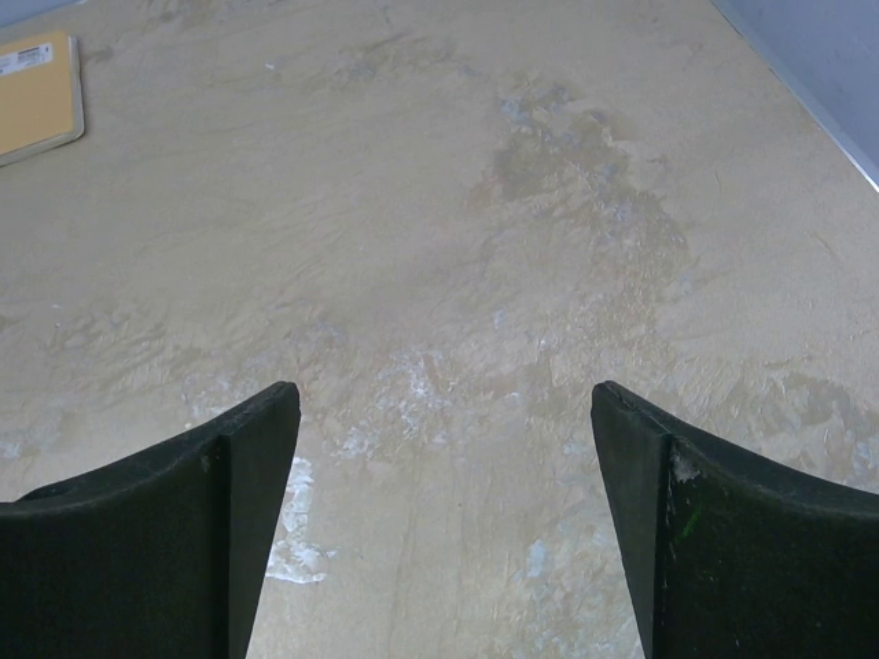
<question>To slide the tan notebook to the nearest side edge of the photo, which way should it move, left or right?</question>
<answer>left</answer>
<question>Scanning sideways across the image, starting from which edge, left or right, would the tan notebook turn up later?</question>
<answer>right</answer>
